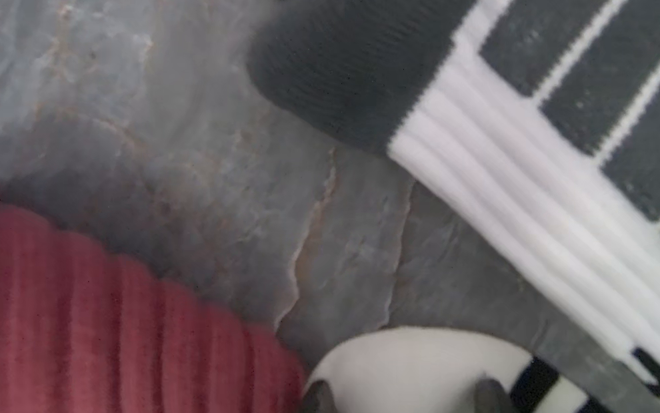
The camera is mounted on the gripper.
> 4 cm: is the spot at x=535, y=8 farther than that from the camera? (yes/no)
yes
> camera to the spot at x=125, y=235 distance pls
roughly 12.5 cm
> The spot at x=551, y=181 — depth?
roughly 7.4 cm
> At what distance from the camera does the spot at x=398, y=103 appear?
roughly 8.2 cm
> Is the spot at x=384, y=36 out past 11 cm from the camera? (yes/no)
no
